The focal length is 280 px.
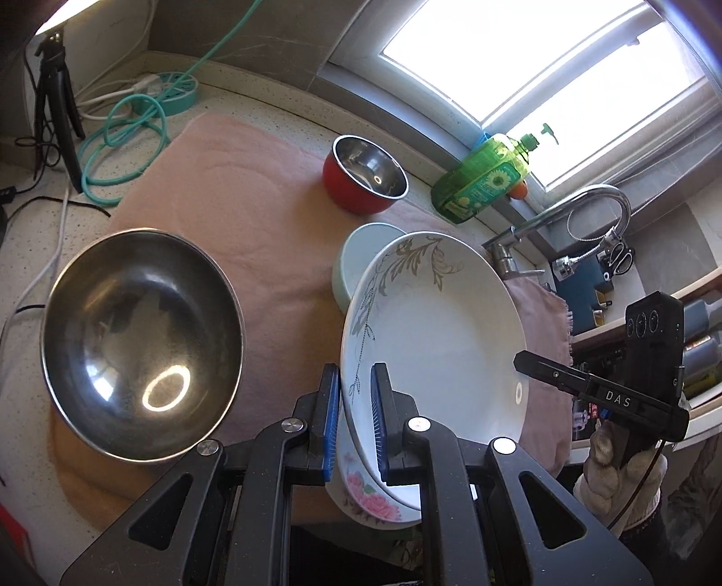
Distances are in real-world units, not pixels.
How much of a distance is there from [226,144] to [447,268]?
291 millimetres

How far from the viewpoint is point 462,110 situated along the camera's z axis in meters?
0.50

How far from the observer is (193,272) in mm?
160

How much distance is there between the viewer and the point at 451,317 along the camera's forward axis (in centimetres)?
20.0

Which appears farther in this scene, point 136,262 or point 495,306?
point 495,306

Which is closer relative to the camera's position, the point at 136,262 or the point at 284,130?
the point at 136,262

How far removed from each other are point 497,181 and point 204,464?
1.730 ft

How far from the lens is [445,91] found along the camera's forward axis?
1.542ft

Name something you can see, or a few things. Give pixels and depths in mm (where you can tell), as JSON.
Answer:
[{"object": "pink-flowered plate", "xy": [365, 496], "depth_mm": 190}, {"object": "green soap bottle", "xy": [488, 180], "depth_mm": 416}, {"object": "pale blue bowl", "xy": [356, 261], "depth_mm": 248}, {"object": "tripod", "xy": [54, 104]}, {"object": "large steel bowl", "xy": [139, 347], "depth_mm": 144}, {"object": "steel faucet", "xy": [550, 215], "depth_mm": 387}]

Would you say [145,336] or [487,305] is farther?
[487,305]

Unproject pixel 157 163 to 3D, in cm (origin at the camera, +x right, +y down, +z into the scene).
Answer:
(-21.0, -14.4, 21.1)

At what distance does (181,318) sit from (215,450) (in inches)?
4.97

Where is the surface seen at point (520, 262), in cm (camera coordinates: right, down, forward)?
(46.0, -10.2, 67.3)

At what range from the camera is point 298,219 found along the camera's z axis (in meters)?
0.29

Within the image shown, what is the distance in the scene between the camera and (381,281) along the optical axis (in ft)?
0.52

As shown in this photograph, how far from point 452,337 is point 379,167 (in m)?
0.26

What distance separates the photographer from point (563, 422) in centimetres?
47.7

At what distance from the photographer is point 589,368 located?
0.55 metres
